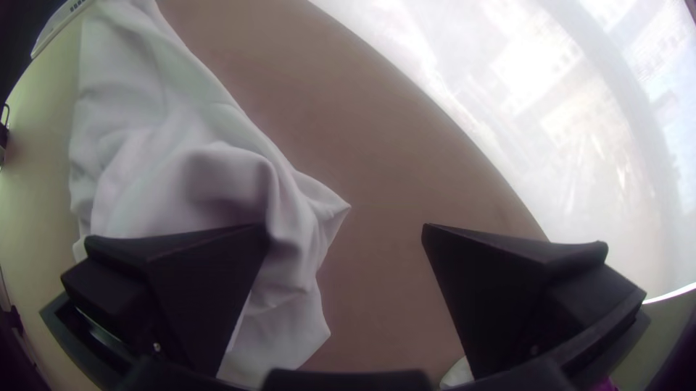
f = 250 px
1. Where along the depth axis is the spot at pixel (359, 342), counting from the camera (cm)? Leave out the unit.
15.7
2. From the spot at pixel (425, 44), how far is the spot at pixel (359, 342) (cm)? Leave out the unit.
50.6
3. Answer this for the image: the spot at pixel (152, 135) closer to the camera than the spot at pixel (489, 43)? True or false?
True
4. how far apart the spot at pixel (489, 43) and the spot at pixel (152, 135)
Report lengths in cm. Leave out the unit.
48.7
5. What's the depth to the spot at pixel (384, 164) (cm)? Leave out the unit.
21.7
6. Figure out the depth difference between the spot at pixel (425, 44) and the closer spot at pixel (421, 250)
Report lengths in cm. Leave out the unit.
25.5
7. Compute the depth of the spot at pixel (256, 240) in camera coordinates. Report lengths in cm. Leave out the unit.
9.3
